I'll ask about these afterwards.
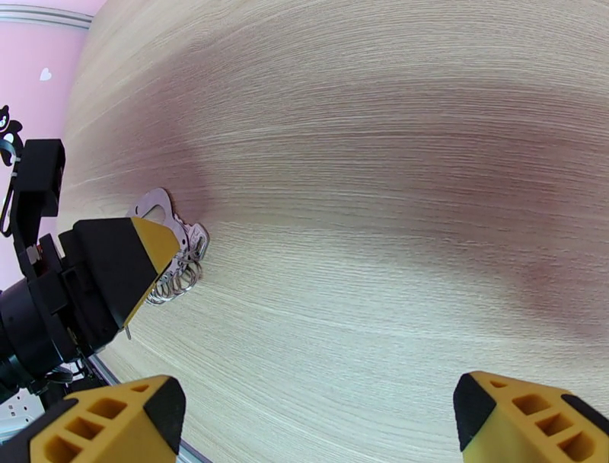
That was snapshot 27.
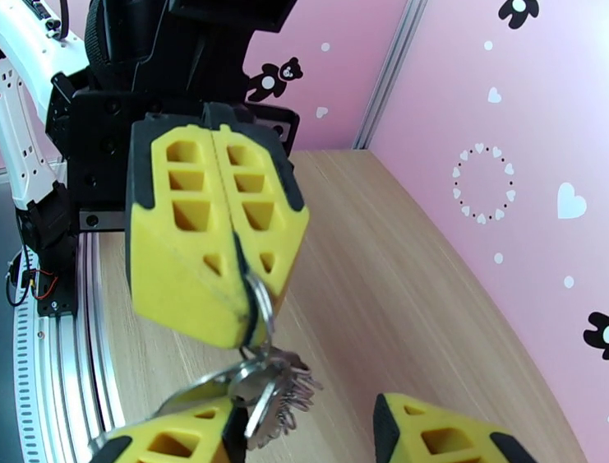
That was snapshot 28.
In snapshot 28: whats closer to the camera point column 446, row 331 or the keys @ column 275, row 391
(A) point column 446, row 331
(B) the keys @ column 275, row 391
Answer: (B) the keys @ column 275, row 391
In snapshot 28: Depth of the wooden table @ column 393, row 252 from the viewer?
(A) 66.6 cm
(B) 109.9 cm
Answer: (A) 66.6 cm
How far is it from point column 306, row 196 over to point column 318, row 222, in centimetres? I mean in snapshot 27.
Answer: 1.5 cm.
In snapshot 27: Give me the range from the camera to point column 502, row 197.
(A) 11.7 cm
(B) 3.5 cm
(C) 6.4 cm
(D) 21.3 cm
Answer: (A) 11.7 cm
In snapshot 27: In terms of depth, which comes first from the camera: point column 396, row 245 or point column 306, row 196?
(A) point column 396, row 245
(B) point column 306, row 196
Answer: (A) point column 396, row 245
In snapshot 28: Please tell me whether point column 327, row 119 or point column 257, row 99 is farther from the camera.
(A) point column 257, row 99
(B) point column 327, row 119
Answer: (B) point column 327, row 119
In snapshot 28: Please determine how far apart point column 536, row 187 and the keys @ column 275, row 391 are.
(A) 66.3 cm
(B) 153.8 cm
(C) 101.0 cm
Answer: (A) 66.3 cm
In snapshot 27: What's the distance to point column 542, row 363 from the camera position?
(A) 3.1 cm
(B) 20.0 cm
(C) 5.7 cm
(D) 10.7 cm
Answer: (D) 10.7 cm
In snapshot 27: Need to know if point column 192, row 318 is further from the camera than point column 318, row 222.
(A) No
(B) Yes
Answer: (B) Yes
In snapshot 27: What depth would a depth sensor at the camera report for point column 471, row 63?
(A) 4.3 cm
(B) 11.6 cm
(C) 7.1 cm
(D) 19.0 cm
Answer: (B) 11.6 cm
